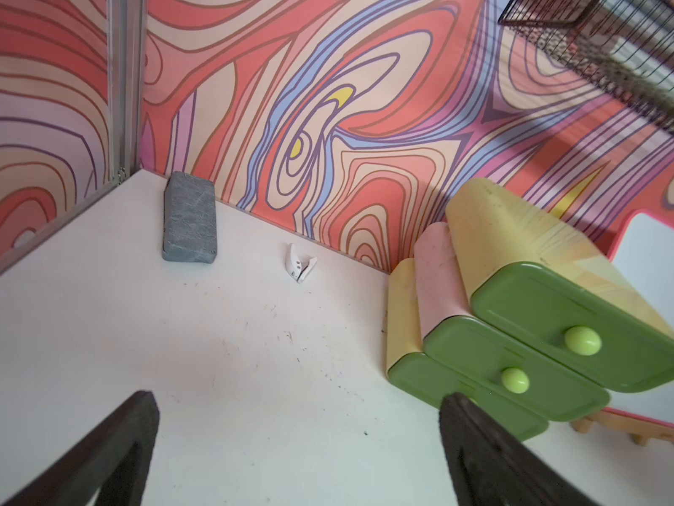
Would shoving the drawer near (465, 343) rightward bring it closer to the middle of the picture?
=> No.
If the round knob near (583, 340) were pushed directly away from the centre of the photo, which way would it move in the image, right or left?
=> Right.
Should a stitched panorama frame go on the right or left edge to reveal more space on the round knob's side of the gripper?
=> Right.
